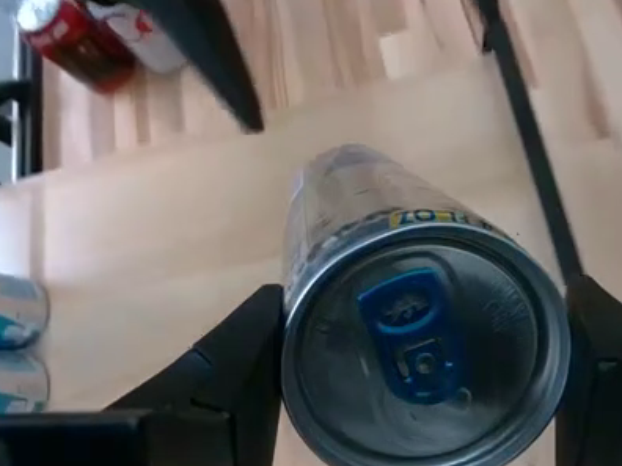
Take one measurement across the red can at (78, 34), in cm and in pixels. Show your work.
Real span ≈ 5.9 cm
Opposite edges: (55, 62), (92, 19)
Span in the image = √((92 - 55)² + (62 - 19)²) = 57 px
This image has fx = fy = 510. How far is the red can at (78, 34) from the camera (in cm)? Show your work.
Depth = focal length · real span / span in the image = 510 · 5.9 / 57 = 52.8 cm
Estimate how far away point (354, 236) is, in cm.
8.4
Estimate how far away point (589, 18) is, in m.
0.479
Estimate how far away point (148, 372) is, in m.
0.337
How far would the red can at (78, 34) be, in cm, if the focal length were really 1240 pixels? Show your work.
Depth = focal length · real span / span in the image = 1240 · 5.9 / 57 = 128.4 cm
